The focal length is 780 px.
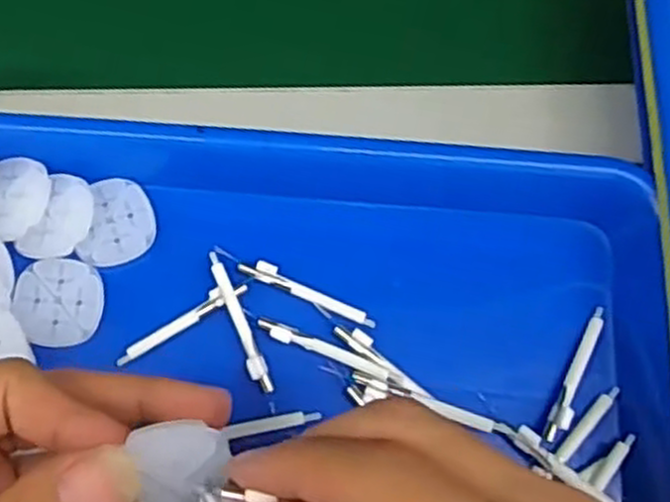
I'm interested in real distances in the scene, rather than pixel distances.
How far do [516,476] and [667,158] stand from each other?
18.1 centimetres

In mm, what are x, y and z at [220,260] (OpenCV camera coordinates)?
(-48, 4, 315)

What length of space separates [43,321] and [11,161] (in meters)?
0.068

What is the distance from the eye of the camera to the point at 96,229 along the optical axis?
12.30 inches

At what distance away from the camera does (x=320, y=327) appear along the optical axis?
0.313 metres

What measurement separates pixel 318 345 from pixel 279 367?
0.060 feet

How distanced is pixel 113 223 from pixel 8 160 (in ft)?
0.166

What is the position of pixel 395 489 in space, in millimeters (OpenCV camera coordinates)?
(12, 52, 174)

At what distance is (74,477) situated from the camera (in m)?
0.183

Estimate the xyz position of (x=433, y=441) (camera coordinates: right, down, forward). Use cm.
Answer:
(2.3, 4.6, 19.5)

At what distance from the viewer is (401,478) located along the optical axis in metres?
0.175

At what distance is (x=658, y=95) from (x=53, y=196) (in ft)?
0.817

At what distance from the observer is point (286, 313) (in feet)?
1.026

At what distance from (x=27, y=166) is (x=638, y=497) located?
0.268 meters

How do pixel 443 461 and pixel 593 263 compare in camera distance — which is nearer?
pixel 443 461

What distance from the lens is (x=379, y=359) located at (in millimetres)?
311

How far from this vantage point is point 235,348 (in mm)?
306

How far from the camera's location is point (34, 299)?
29.9cm

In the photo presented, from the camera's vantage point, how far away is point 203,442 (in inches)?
7.97

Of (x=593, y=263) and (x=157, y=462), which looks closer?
(x=157, y=462)
